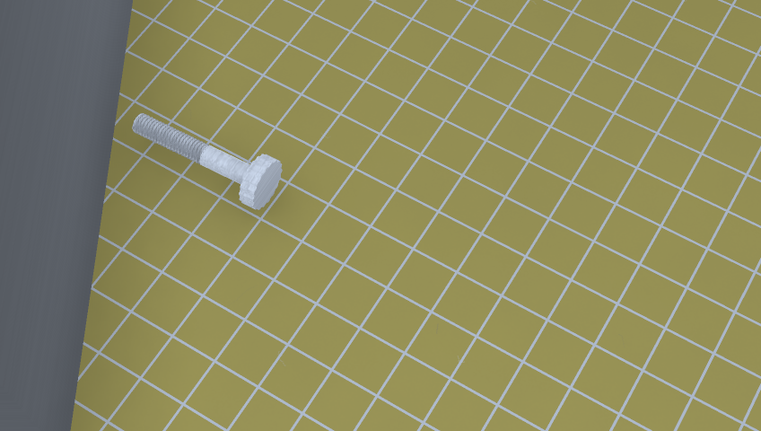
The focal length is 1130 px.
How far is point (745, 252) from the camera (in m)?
0.392
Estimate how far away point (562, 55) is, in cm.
43.6
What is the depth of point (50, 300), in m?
0.345
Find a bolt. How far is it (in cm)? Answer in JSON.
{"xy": [229, 166], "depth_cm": 39.8}
